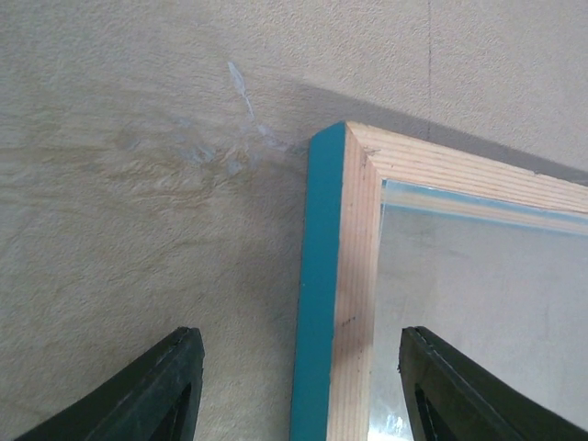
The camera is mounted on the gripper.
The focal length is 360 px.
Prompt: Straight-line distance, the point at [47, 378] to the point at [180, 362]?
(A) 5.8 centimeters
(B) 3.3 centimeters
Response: (B)

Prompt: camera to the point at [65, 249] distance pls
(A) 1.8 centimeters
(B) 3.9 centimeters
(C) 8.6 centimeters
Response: (C)

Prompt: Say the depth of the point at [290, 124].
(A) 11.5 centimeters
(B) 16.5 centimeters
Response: (A)

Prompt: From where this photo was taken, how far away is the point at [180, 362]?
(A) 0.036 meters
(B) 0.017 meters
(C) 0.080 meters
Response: (C)

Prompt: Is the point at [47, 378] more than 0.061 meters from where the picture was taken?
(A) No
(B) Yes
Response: (B)

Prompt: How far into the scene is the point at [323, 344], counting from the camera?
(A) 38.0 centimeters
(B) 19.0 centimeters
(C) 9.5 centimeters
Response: (C)

